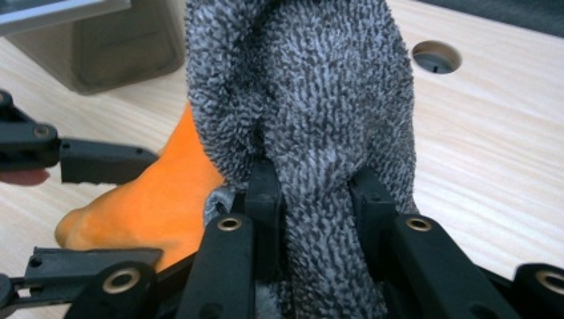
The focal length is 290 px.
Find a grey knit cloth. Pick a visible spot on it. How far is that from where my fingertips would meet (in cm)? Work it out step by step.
Where the fingertips would meet: at (304, 181), depth ≈ 11.2 cm
Grey knit cloth: at (299, 81), depth ≈ 7.4 cm
Ahead = object depth − fingertip depth = 7.4 − 11.2 = -3.8 cm
Right of the fingertips ≈ -0.4 cm
Down from the fingertips ≈ -2.8 cm
Distance = √(ahead² + right² + down²) = √((-3.8)² + (-0.4)² + (-2.8)²) = 4.7 cm
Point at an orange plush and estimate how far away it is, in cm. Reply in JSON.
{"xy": [148, 214], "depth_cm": 10.4}
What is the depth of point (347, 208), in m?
0.077
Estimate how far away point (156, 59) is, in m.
0.281
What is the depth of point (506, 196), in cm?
22.5
